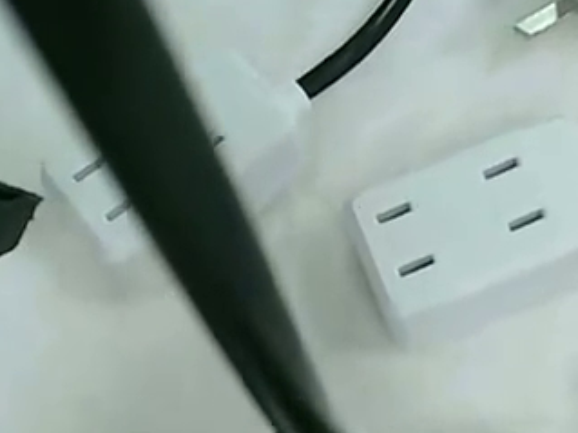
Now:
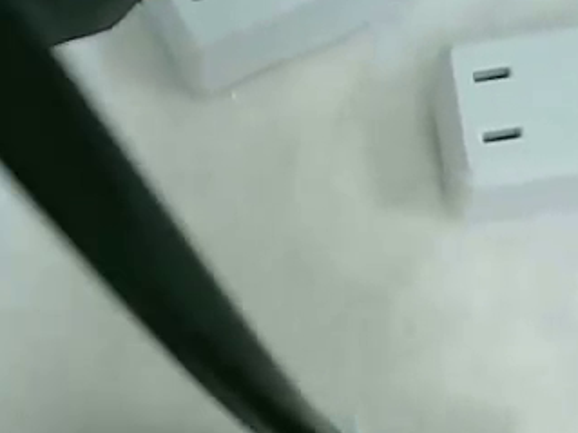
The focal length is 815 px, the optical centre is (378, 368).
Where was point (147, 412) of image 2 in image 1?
out of view
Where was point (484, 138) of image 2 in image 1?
[401, 272]
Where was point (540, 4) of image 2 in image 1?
[439, 135]
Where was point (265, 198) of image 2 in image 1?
[218, 376]
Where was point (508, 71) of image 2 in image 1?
[409, 206]
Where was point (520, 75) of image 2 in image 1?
[421, 206]
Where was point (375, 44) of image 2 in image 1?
[293, 210]
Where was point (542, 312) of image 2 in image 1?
[512, 420]
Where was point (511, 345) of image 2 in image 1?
out of view
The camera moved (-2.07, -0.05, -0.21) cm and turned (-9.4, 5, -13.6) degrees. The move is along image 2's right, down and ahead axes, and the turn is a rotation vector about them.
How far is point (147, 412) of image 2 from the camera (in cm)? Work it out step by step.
In image 1: out of view, so can't triangulate
Depth by eye ≈ 15.7 cm
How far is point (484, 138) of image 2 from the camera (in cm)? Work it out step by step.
In image 1: (401, 272)
Lens distortion: small
Without the rotation = (401, 272) rotated by (9.4, -5, 13.6) degrees = (369, 134)
Disparity in x = 369 − 484 = -115 px
Pixels from centre = 369 − 378 = -9 px
Depth = (focal length × move right − pixels from centre × move ahead) / disparity = (815 × (-2.07) − (-9) × (-0.21)) / (-115) = (-1687.05 − 1.89) / (-115) = -1688.94 / (-115) = 14.7 cm
